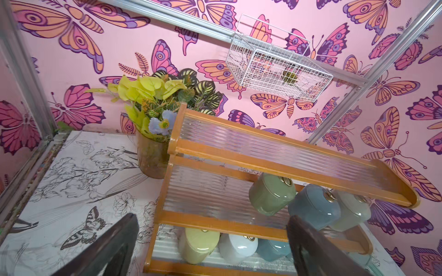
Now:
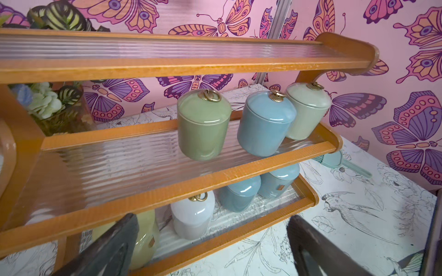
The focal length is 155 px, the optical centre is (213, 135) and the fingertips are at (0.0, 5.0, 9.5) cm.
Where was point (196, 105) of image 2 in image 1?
[274, 180]
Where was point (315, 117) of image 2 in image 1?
[356, 221]
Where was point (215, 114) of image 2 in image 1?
[284, 192]
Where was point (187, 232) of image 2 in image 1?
[229, 256]
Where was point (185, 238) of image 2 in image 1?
[225, 259]
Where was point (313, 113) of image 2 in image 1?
[355, 218]
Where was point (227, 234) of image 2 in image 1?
[253, 273]
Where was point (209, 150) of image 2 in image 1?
[268, 210]
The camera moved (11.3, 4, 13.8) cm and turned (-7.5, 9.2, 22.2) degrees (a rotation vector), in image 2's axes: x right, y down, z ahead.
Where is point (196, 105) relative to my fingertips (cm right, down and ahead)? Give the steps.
In image 1: (274, 180)
Lens distortion: small
With the camera's turn undone = (274, 180) rotated by (7.5, -9.2, -22.2) degrees = (254, 138)
Shift in x = 254 - 196 = 58 px
Pixels from centre = 254 - 213 = 41 px
Depth = (focal length * move right - pixels from centre * move ahead) / shift = (155 * 11.3 - 41 * 13.8) / 58 = (1751.5 - 565.8) / 58 = 1185.7 / 58 = 20.4 cm
Right of the camera ≈ -2.3 cm
Down from the camera ≈ -3.7 cm
From the fingertips = (right, down, depth) - fingertips = (-2.3, -3.7, 20.4) - (0.0, 5.0, 9.5) = (-2.3, -8.7, 10.9) cm
Between the fingers? no
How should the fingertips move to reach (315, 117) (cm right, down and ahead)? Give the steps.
In image 1: (356, 221)
Lens distortion: small, but non-square pixels can throw off triangulation
Depth by eye ≈ 26.5 cm
Right of the camera ≈ 17.5 cm
Down from the camera ≈ -2.9 cm
From the fingertips = (right, down, depth) - fingertips = (17.5, -2.9, 26.5) - (0.0, 5.0, 9.5) = (17.5, -7.9, 17.0) cm
Between the fingers? no
